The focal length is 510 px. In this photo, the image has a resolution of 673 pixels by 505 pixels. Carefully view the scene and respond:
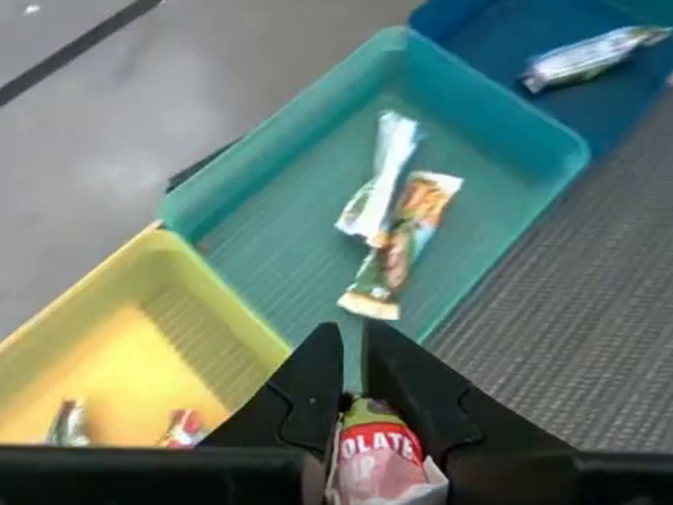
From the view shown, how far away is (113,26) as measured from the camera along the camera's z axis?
163.8cm

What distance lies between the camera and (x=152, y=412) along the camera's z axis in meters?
0.333

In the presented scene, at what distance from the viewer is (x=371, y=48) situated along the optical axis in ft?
1.369

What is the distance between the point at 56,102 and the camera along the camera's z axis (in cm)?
147.9

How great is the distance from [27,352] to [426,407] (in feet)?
1.025

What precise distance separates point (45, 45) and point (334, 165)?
1.612 m

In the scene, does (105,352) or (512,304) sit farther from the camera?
(512,304)

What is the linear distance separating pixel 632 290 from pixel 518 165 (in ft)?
0.415

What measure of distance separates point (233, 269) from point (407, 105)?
0.708 feet

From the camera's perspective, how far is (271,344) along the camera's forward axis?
310 mm

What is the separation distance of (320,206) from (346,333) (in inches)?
4.22

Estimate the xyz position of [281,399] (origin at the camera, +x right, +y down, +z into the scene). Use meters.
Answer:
(-0.008, 0.020, 0.069)

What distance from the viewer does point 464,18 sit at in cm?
50.5

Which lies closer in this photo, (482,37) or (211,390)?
(211,390)

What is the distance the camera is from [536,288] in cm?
40.1

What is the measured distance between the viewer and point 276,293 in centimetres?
38.0

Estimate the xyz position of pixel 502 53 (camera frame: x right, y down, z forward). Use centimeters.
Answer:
(15.8, -19.1, 50.8)

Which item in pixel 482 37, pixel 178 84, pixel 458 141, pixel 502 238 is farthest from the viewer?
pixel 178 84

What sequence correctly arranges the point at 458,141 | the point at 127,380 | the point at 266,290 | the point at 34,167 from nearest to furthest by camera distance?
the point at 127,380
the point at 266,290
the point at 458,141
the point at 34,167

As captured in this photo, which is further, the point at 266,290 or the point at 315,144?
the point at 315,144

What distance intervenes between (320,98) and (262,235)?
0.117 meters

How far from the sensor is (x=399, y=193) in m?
0.417

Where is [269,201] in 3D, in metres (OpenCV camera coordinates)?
(-0.055, -0.041, 0.413)
